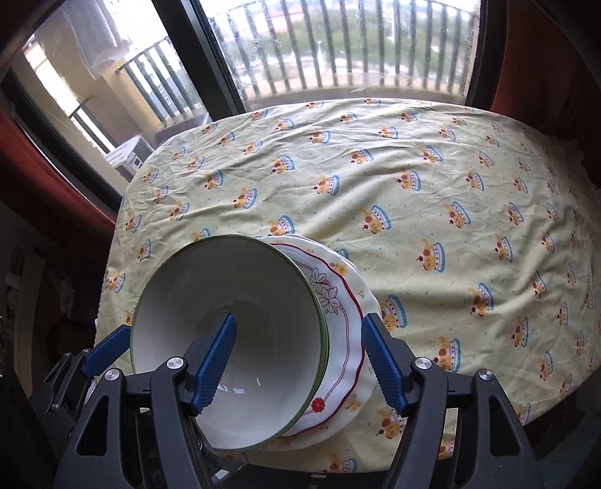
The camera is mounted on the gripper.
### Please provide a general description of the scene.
A large bowl rests partly over decorated white plates on a table covered with a pale, patterned cloth. Black gripper parts with blue pads extend into the view from the bottom. Behind the table, windows look out onto an area with metal railings, and reddish curtains hang at the sides.

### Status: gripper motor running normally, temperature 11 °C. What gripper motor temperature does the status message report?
The reported gripper motor temperature is 11 °C.

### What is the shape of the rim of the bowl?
The rim of the bowl is round.

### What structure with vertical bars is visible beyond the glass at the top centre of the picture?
A metal railing

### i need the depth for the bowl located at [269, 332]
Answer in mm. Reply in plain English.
Roughly 137 mm from the viewpoint.

